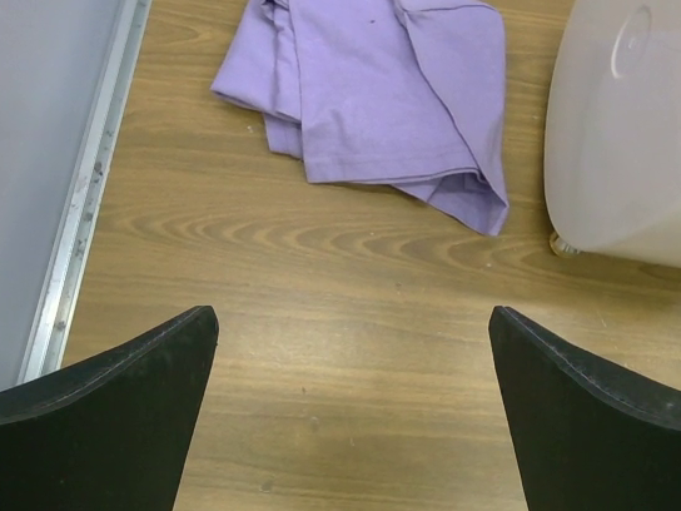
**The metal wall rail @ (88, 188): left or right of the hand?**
Confirmed: left.

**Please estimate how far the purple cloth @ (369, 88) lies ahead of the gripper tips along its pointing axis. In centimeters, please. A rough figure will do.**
24 centimeters from the fingertips.

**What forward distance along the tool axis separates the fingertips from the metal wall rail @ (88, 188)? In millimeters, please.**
Something like 196 millimeters.

